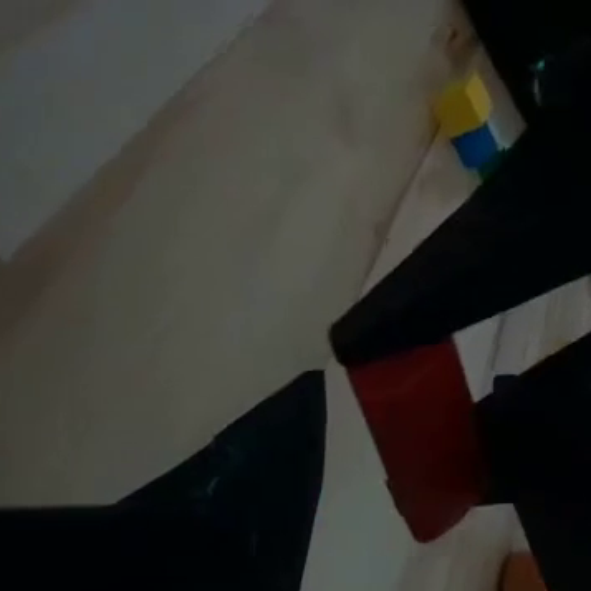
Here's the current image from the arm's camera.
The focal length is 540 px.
### Is 20cm more than the distance from the fingertips to the blue block near [475, 143]?
A) No B) Yes
A

